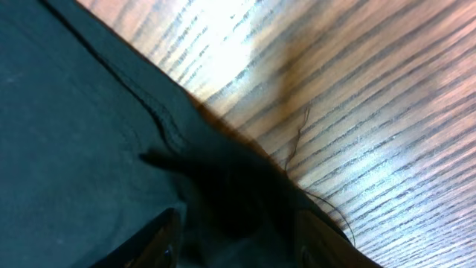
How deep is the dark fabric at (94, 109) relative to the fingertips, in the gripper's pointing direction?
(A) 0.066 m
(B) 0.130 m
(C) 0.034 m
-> C
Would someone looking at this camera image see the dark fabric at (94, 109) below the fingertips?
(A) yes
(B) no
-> B
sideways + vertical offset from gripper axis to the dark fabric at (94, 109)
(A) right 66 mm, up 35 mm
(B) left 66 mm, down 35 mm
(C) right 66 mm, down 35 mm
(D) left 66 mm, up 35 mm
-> D
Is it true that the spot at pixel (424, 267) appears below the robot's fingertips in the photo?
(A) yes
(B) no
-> A
